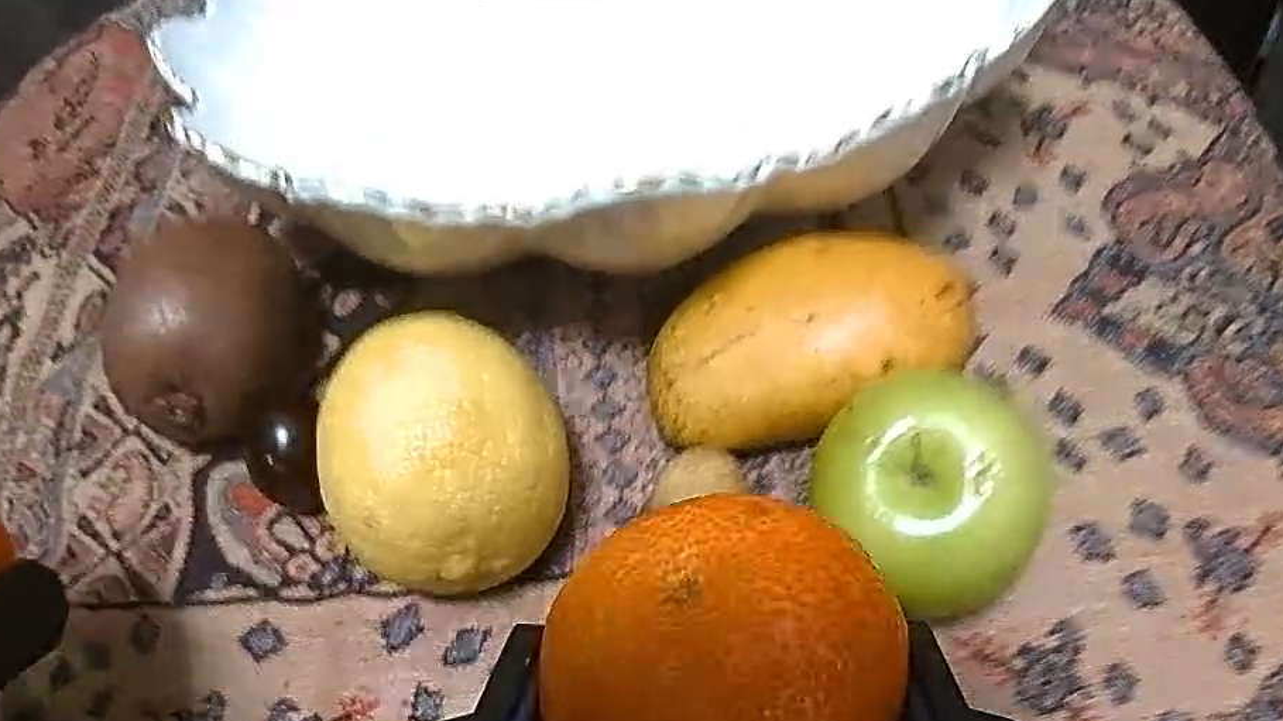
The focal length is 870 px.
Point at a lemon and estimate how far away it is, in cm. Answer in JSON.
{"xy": [441, 433], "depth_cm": 16.1}
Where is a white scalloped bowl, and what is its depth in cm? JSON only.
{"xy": [449, 129], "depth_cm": 26.4}
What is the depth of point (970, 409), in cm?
16.0
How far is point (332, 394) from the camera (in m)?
0.171
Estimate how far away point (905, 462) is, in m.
0.157
